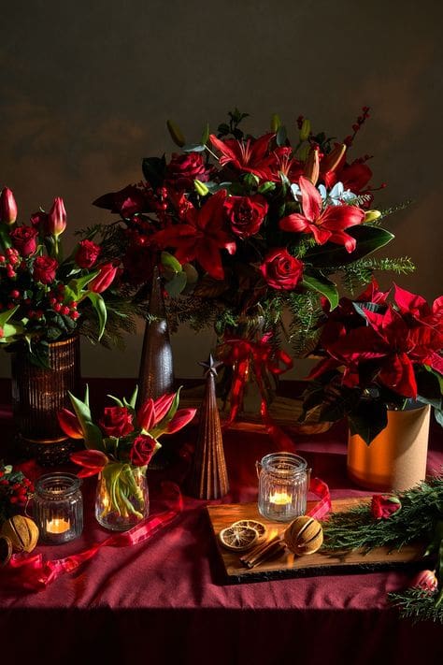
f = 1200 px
The camera is separated from the clear glass vase with tulips at (121, 450) by 1.84 metres.
The camera is separated from the wooden tray by 1.78 metres.
The camera is separated from the floral arrangement at (250, 227) by 1.88 metres.
The camera is separated from the wooden tree ornament at (209, 445) by 1.96 metres.
The camera is separated from the spot at pixel (24, 36) by 2.67 metres.
The camera is separated from the spot at pixel (339, 548) by 1.82 metres.
distance from the wooden tray at (302, 562) to the wooden tree ornament at (209, 445) is roughly 0.28 metres
Along the camera's viewing axis, the spot at pixel (100, 433) is 1.86 metres out.
